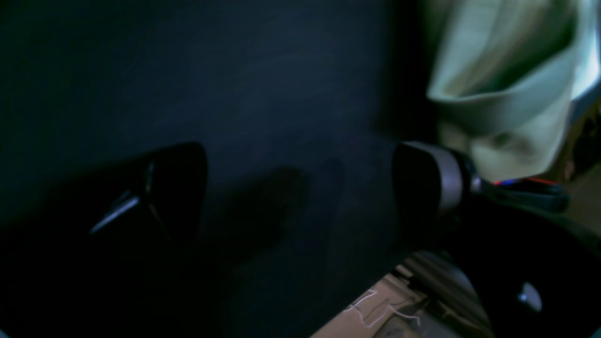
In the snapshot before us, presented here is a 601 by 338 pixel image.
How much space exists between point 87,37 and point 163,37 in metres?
0.024

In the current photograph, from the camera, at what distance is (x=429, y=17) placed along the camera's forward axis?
0.140 m

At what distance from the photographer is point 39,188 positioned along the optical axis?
94 millimetres

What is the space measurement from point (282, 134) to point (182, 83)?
1.91 inches

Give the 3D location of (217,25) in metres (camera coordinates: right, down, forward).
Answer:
(-0.036, -0.059, 0.103)

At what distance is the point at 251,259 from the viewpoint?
0.463 feet

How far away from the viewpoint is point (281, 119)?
12.6 cm

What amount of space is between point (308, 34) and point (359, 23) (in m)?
0.030

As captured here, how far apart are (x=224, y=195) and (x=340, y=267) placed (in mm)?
95

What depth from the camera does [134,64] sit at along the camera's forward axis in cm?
9.5

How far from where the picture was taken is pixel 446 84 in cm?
14.5

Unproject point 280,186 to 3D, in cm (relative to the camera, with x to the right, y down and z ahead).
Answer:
(-1.3, 0.8, 13.6)

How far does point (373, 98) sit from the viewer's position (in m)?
0.145

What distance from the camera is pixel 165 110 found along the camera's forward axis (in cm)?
10.4

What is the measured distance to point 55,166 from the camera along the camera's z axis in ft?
0.309

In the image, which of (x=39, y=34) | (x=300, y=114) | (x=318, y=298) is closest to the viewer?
(x=39, y=34)

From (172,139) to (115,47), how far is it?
38 millimetres

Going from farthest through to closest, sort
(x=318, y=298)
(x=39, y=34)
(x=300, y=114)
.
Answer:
(x=318, y=298) > (x=300, y=114) > (x=39, y=34)

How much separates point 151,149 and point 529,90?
19.1cm

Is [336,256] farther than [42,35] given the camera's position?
Yes

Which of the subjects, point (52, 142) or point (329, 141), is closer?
point (52, 142)

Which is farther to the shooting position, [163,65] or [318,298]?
[318,298]

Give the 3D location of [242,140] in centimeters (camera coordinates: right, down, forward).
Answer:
(-3.0, -1.5, 12.0)
